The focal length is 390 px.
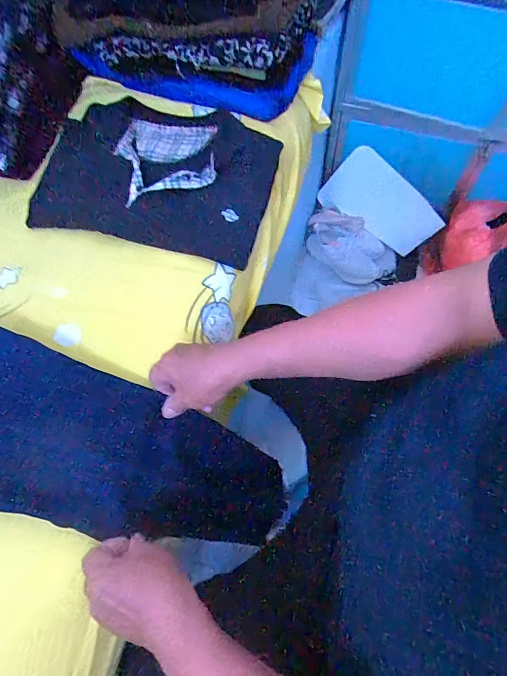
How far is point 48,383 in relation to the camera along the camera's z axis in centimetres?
46.3

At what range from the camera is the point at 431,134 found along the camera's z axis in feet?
3.31

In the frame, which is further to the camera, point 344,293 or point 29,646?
point 344,293

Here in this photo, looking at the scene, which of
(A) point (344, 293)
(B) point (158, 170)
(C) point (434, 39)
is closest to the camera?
(B) point (158, 170)

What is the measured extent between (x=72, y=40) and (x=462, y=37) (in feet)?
2.33

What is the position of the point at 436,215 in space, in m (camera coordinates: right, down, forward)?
(0.545, -0.366, 1.157)

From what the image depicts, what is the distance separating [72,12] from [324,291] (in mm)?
914

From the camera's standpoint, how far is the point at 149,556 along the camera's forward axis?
0.39m

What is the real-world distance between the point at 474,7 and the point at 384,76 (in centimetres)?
21.3

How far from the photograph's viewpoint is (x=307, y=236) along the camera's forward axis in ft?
4.07

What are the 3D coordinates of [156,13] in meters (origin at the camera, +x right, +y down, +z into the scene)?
(-0.137, -0.461, 0.553)

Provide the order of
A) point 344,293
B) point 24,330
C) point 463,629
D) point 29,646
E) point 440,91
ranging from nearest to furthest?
point 463,629 < point 29,646 < point 24,330 < point 440,91 < point 344,293

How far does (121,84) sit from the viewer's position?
2.152ft

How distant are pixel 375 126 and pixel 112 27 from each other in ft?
2.29

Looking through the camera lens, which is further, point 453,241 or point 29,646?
point 453,241

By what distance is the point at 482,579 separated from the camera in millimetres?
296

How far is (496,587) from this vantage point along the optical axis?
28.7 cm

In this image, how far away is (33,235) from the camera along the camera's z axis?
1.886 ft

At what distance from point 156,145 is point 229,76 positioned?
6.31 inches

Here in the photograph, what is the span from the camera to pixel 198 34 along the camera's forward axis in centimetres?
55.5

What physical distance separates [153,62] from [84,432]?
0.57m

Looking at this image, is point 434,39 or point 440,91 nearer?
point 434,39

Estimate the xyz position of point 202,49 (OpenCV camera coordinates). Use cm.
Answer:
(-7.5, -42.6, 57.5)
